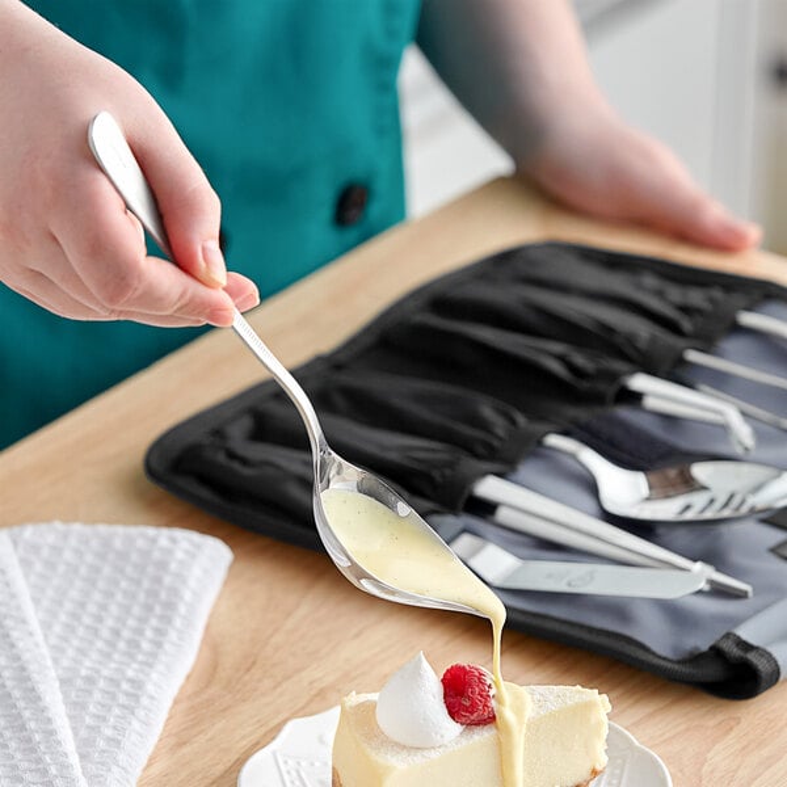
Prompt: Actual length of the stainless steel spoon at (320, 450), please. I need it in cm.
Response: 20.7 cm

Prompt: Actual length of the utensil handle at (151, 219), please. I need it in cm.
Response: 12.8 cm

Prompt: Teleop here, how wide is the red raspberry so I can set the jaws? I need it in cm.
Response: 2.1 cm

Prompt: What depth would a depth sensor at the camera report for the stainless steel spoon at (320, 450)? I need it in cm.
Response: 76.8 cm

Prompt: Find which of the tongs at (586, 531) and the red raspberry lies farther from the camera.
Response: the tongs

